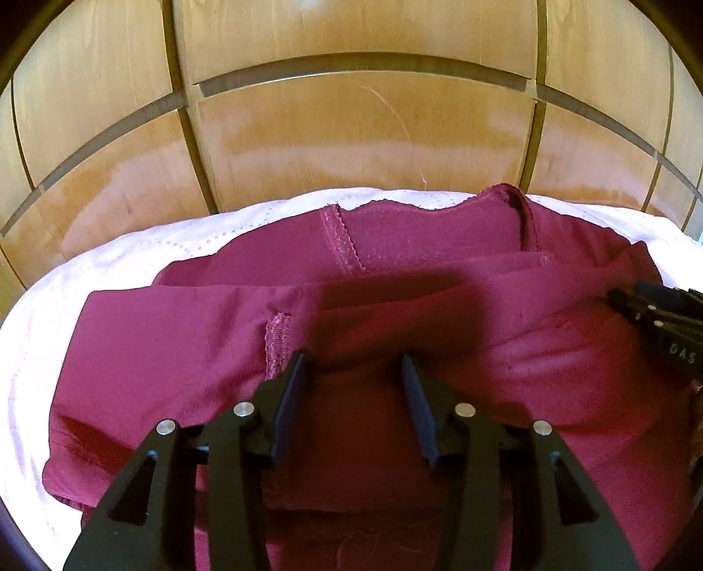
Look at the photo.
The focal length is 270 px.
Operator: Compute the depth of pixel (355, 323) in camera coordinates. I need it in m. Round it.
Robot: 0.13
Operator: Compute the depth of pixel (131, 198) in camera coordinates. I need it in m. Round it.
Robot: 0.28
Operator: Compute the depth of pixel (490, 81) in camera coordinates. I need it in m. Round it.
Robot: 0.21
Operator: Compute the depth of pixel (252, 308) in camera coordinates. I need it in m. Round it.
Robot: 0.14
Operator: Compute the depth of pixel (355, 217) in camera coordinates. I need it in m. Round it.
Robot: 0.21
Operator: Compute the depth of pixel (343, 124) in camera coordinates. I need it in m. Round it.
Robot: 0.26
